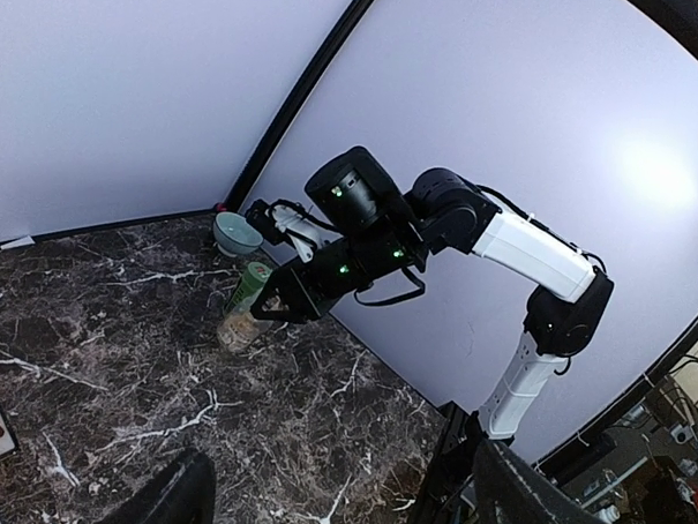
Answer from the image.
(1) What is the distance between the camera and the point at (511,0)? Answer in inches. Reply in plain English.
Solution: Roughly 25.7 inches from the viewpoint.
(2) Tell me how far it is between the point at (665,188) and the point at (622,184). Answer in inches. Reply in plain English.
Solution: Straight line: 3.9 inches.
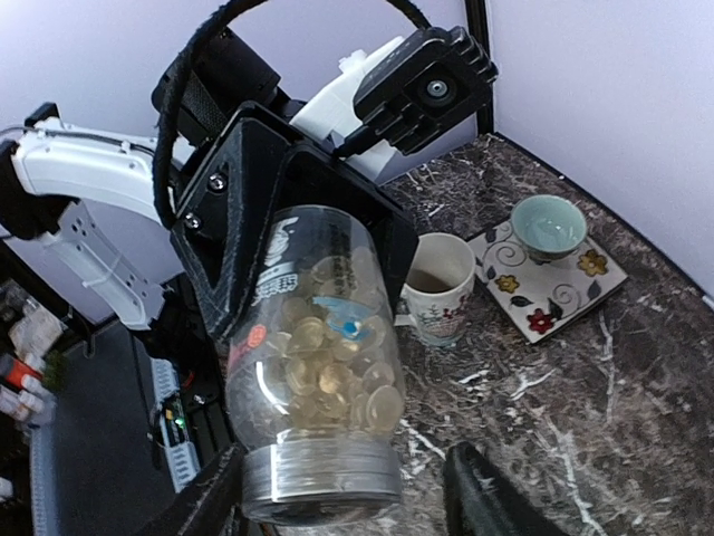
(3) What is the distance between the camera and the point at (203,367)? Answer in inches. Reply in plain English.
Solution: Roughly 22.5 inches from the viewpoint.
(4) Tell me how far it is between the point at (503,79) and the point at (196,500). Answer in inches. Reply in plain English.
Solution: Straight line: 33.5 inches.
